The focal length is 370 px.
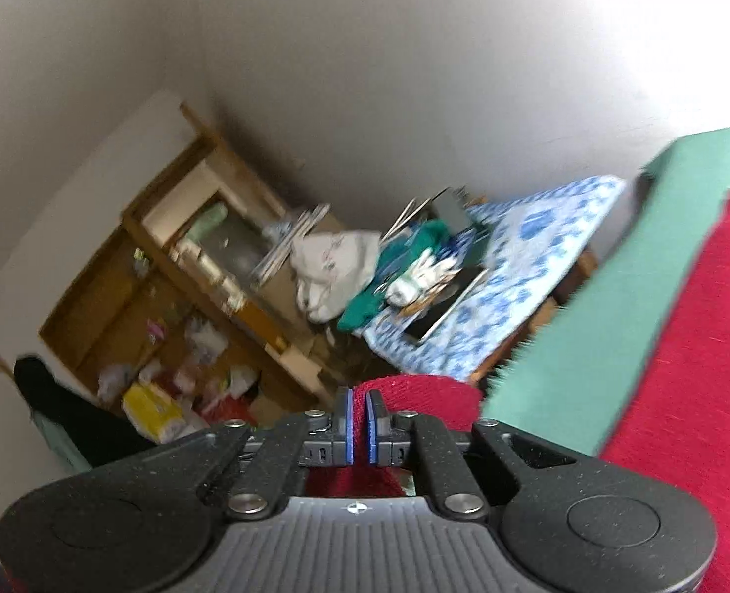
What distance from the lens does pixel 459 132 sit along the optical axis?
2.408ft

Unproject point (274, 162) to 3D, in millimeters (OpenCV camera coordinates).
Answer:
(-384, -573, 1472)

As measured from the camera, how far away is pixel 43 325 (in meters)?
1.539

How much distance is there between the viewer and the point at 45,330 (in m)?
1.554

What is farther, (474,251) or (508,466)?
(474,251)

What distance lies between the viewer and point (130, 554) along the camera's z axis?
36mm

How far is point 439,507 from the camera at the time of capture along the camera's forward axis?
0.054 meters

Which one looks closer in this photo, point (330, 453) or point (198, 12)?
point (330, 453)

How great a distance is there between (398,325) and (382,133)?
61.8 centimetres

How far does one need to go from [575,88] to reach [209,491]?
65.6 centimetres

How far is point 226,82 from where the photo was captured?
1.170 meters

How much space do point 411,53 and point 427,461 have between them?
77.2cm

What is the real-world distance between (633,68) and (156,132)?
2.245 metres

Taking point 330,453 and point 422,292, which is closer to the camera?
point 330,453

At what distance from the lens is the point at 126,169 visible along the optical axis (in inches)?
68.08

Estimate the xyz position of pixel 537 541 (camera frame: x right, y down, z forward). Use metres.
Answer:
(0.027, 0.037, 0.043)

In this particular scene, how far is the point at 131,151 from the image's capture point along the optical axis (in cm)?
172.9

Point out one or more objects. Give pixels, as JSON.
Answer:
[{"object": "blue floral cloth", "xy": [523, 276]}, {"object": "red garment", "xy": [419, 394]}]
